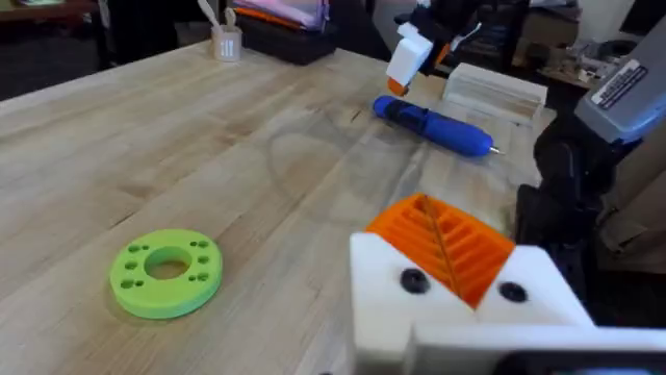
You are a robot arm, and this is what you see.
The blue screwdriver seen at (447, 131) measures 0.041 metres across.
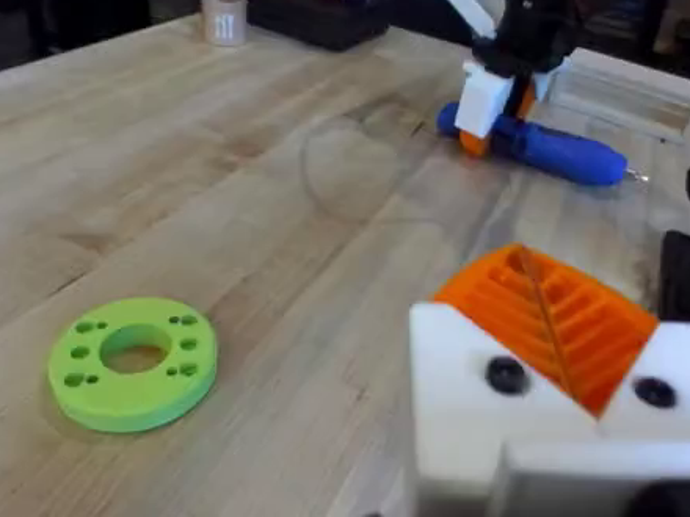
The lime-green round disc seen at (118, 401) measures 0.085 metres across.
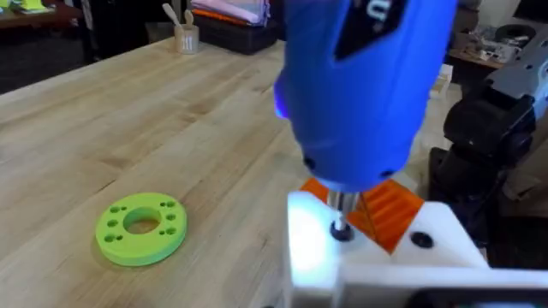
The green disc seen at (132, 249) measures 0.086 metres across.
